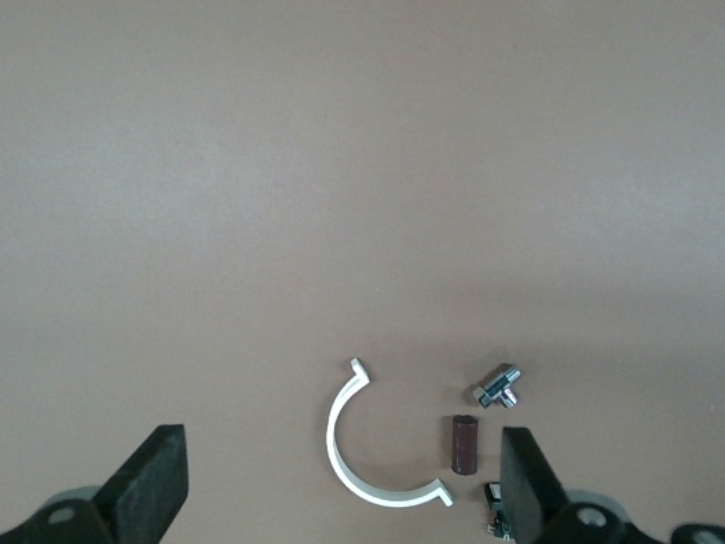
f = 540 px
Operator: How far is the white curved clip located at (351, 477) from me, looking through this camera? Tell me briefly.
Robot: Somewhere near 24.4in.
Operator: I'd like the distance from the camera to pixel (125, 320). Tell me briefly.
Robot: Close to 24.3in.
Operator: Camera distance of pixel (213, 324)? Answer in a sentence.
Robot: The camera is 24.4in from pixel (213, 324).
